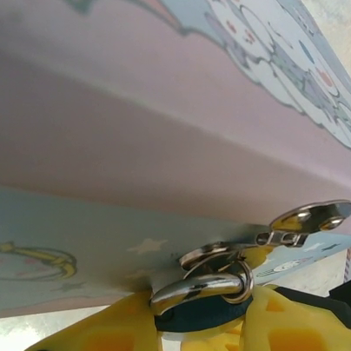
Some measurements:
Operator: Guess how far point (105, 260) is from the lens. Report lengths in metres.
Robot: The photo places point (105, 260) at a depth of 0.06 m.
Operator: Guess how far the hasp @ (308, 220) is from the lens. Report lengths in metres.
Robot: The photo places the hasp @ (308, 220) at a depth of 0.06 m.
Operator: Guess how far point (155, 336) is from the lens. Report lengths in metres.
Robot: The photo places point (155, 336) at a depth of 0.07 m.
